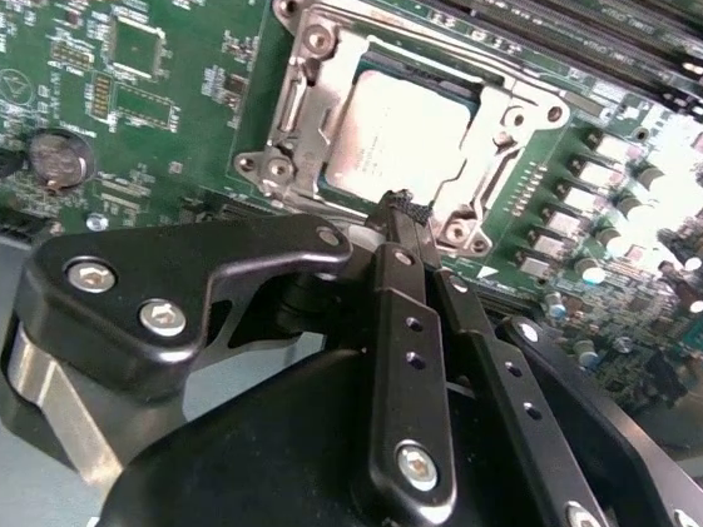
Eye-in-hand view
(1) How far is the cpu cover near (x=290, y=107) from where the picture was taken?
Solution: It's about 165 millimeters away.
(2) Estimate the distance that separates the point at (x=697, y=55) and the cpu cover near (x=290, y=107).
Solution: approx 130 millimeters
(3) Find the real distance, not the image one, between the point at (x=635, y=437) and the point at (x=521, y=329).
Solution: The distance is about 32 millimeters.
